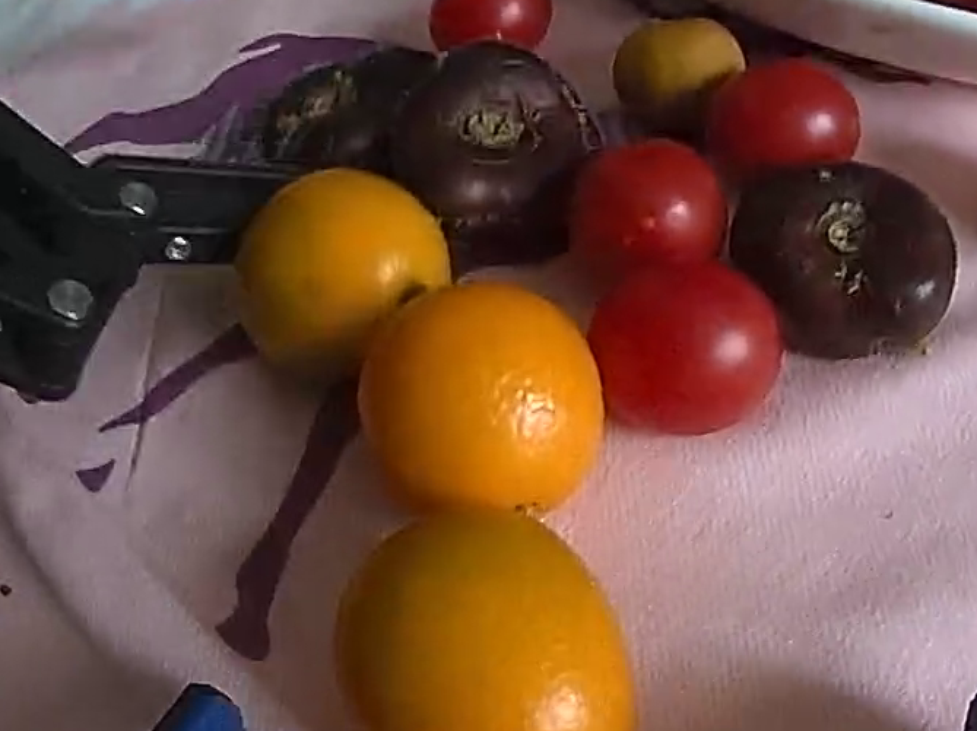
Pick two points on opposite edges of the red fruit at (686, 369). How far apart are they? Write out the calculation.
Physical size ≈ 2.6 cm
Endpoints: (678, 264), (692, 434)
Size in pixels = √((692 - 678)² + (434 - 264)²) = 171 px
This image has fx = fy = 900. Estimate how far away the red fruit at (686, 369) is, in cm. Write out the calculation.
Distance = focal length × physical size / size in pixels = 900 × 2.6 / 171 = 13.7 cm
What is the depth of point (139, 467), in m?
0.150
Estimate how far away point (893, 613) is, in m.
0.129
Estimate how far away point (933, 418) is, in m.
0.149
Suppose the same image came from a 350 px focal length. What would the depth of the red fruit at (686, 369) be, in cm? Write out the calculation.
Distance = focal length × physical size / size in pixels = 350 × 2.6 / 171 = 5.3 cm
